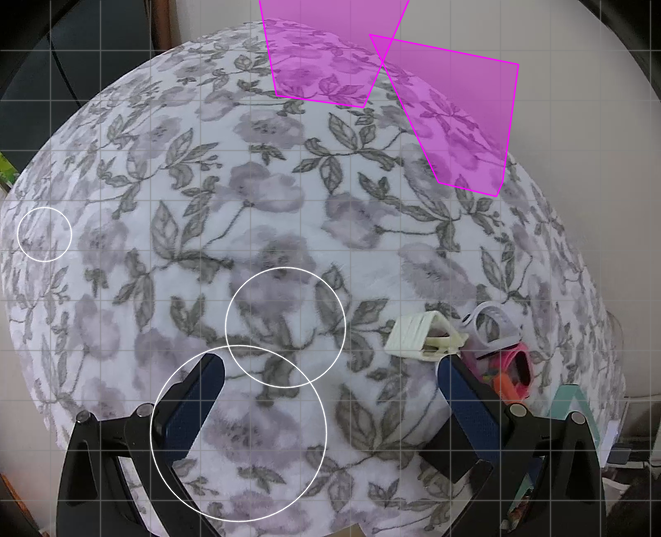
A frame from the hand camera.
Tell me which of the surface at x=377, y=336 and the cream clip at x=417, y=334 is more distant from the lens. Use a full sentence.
Comparing the surface at x=377, y=336 with the cream clip at x=417, y=334, the object at greater depth is the surface at x=377, y=336.

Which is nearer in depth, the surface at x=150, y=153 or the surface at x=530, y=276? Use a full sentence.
Looking at the surface at x=150, y=153 and the surface at x=530, y=276, what sits nearer the lens is the surface at x=150, y=153.

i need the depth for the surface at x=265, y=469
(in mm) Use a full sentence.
The surface at x=265, y=469 has a depth from the camera of 146 mm.

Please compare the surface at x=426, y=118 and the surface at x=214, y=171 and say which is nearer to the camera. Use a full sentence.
In the comparison between the surface at x=426, y=118 and the surface at x=214, y=171, the closer to the camera is the surface at x=214, y=171.

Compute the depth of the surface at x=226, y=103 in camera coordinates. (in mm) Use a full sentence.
From where the picture was taken, the surface at x=226, y=103 is about 220 mm away.

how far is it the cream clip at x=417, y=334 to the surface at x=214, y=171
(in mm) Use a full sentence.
Taking depth into account, the cream clip at x=417, y=334 and the surface at x=214, y=171 are 212 mm apart.

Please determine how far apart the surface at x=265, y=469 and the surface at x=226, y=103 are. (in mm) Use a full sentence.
The distance from the surface at x=265, y=469 to the surface at x=226, y=103 is 358 mm.

